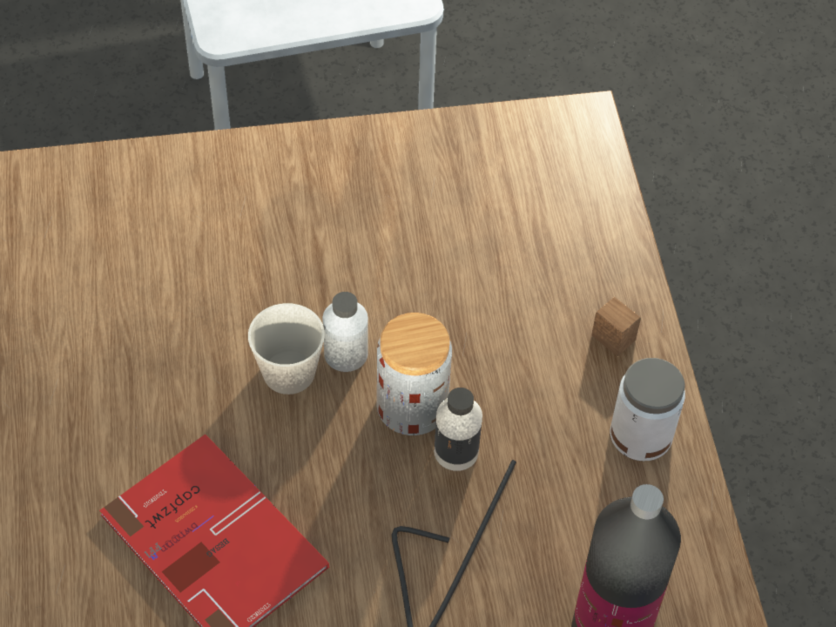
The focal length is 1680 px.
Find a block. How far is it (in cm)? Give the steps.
Position in the image: (616, 326)
Edges: (602, 343), (629, 309)
Size in pixels = √((629 − 602)² + (343 − 309)²) = 43 px
True size ≈ 5.7 cm
Depth = focal length × true size / size in pixels = 1680 × 5.7 / 43 = 222.7 cm
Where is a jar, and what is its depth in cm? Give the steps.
Position in the image: (648, 409)
Edges: (617, 401), (678, 417)
Size in pixels = √((678 − 617)² + (417 − 401)²) = 63 px
True size ≈ 7.3 cm
Depth = focal length × true size / size in pixels = 1680 × 7.3 / 63 = 194.7 cm
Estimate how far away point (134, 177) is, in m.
2.243
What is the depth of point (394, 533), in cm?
194.3
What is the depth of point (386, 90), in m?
3.436
